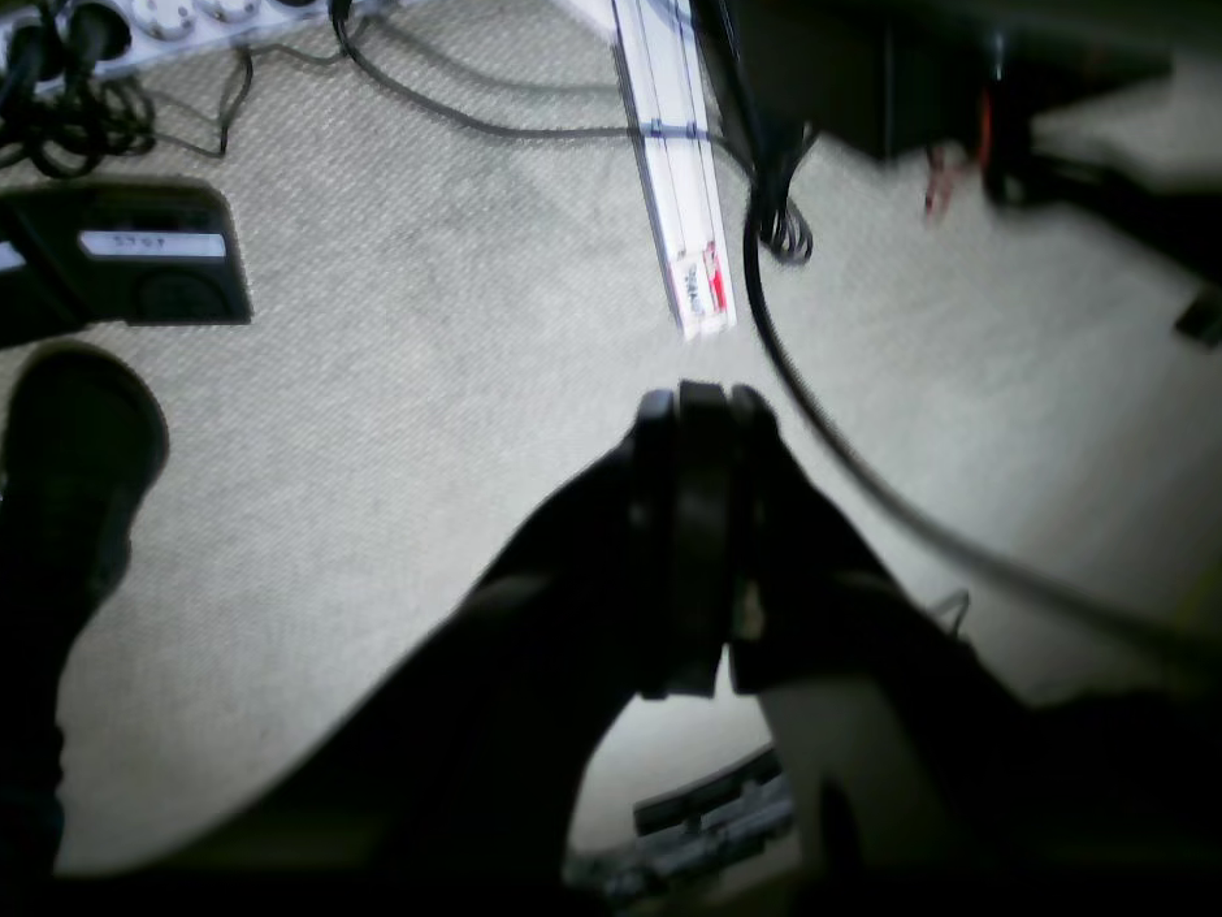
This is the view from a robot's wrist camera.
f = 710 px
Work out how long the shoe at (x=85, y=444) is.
It measures roughly 30.2cm.

